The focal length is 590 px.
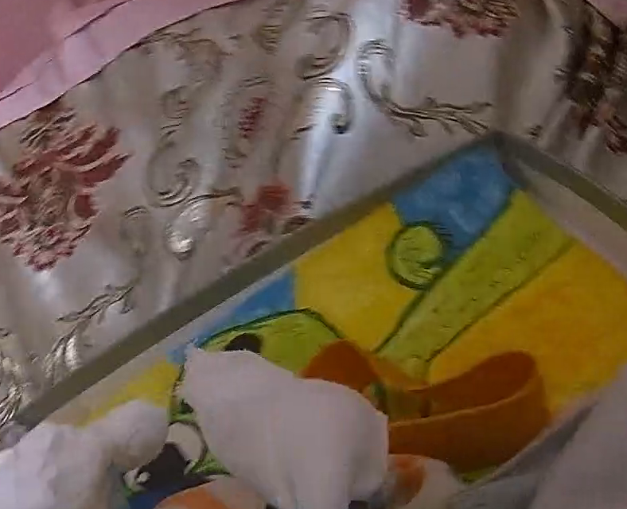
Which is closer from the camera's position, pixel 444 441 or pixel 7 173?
pixel 444 441

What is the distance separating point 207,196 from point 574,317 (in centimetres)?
24.5

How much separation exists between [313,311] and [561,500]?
0.211 meters

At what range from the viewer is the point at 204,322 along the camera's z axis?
0.341m

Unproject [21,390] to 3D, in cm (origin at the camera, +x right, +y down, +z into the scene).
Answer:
(-20.0, 8.5, 36.1)

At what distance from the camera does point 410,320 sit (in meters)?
0.288

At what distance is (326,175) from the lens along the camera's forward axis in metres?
0.352

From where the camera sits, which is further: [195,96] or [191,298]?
[195,96]

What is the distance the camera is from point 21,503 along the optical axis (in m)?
0.162

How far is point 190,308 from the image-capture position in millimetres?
342

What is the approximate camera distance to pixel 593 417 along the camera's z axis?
0.417ft

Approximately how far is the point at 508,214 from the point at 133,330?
0.239 metres

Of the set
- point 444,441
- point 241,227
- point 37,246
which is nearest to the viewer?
point 444,441

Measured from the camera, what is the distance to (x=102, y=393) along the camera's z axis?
0.338m

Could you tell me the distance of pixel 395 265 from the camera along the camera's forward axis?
0.316m

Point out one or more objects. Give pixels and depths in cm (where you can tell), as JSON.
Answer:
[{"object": "bedspread", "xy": [227, 126], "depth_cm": 40.9}, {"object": "orange band", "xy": [466, 412]}]

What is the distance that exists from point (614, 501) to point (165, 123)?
412mm

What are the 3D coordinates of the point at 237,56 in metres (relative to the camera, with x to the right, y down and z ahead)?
(-0.058, -0.157, 0.446)
